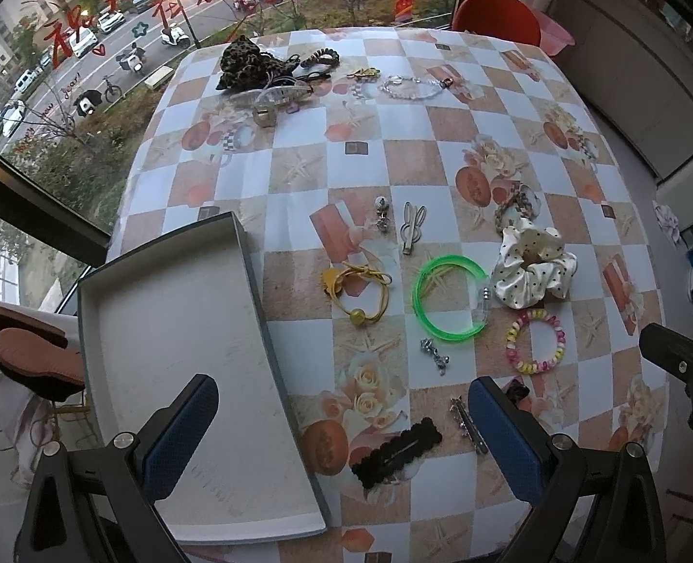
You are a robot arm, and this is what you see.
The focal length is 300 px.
The point at <543, 339> — depth?
1: 0.465 meters
2: 0.249 meters
3: 0.134 meters
4: 0.072 meters
Answer: 2: 0.249 meters
the camera and the point at <513, 218> more than 0.2 meters apart?
1: No
2: Yes
Answer: 2: Yes
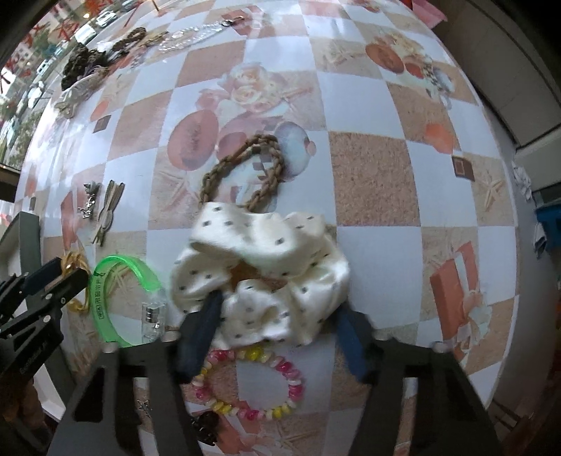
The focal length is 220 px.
The point at <386, 355> — depth?
1: 0.119 meters
2: 0.064 meters
Answer: 2: 0.064 meters
the camera and the point at <447, 207> more than 0.3 meters apart?
1: Yes
2: No
Answer: 2: No
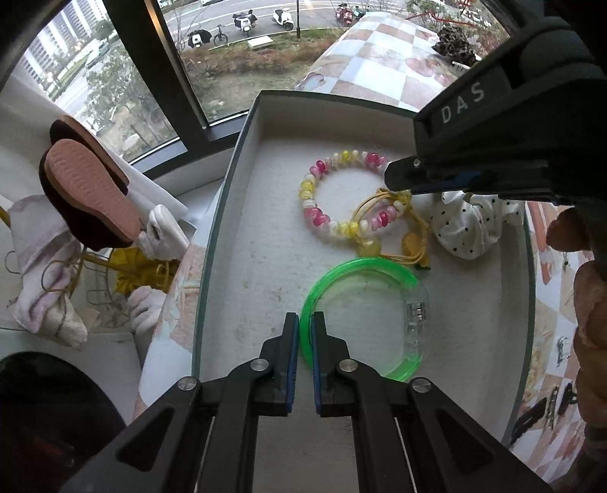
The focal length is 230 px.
The point at <351, 316> — depth?
1: 0.131 meters
2: 0.079 meters
Answer: 1: 0.131 meters
the camera and the point at <448, 343> more than 0.07 meters apart?
1: No
2: Yes
Answer: 2: Yes
